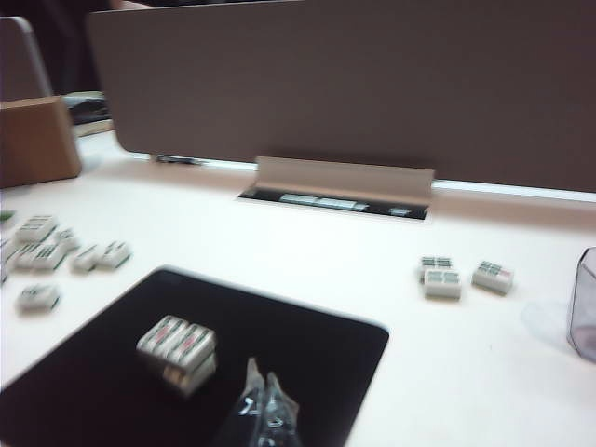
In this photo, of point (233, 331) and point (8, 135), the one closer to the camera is point (233, 331).
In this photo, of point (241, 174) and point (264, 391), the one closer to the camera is point (264, 391).
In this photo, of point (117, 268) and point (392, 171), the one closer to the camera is point (117, 268).
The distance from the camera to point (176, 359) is 0.426 m.
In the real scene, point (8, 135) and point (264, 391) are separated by 0.860 m, point to point.
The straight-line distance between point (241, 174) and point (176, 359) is 0.604 m.
